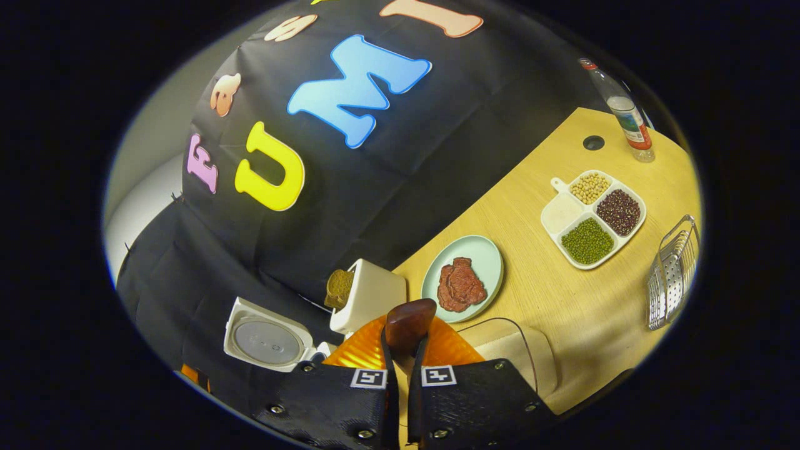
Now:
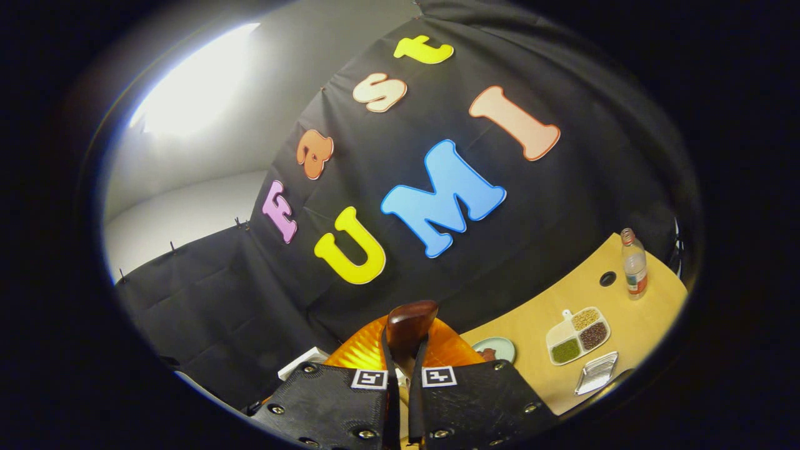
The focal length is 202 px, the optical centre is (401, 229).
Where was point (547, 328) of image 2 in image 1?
[537, 209]
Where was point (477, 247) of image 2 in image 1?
[409, 126]
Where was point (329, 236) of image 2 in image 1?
[244, 163]
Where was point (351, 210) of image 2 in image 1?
[259, 124]
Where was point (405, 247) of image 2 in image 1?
[323, 144]
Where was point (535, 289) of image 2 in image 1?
[499, 172]
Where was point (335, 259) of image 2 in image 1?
[256, 188]
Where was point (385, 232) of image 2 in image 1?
[299, 137]
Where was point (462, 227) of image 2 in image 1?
[385, 104]
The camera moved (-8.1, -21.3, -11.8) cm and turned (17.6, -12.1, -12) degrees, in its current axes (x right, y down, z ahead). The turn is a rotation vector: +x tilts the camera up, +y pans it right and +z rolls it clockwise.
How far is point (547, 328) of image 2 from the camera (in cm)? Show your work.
Same point in image 1: (537, 209)
Lens distortion: too large to triangulate
Depth by eye ≈ 41.9 cm
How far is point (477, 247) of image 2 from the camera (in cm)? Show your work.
Same point in image 1: (409, 126)
Lens distortion: too large to triangulate
Depth by eye ≈ 65.1 cm
